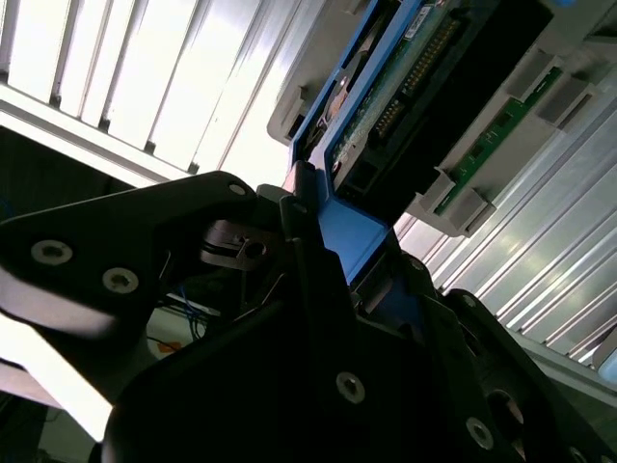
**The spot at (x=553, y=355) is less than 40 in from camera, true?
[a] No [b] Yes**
[b]

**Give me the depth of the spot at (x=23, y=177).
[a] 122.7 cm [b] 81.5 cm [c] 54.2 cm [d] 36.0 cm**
[a]

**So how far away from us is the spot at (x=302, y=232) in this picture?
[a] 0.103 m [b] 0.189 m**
[a]

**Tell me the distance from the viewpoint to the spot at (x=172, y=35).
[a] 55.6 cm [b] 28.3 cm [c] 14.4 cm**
[b]

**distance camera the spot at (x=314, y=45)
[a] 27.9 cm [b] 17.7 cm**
[a]

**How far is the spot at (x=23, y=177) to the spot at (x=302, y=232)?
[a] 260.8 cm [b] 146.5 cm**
[b]

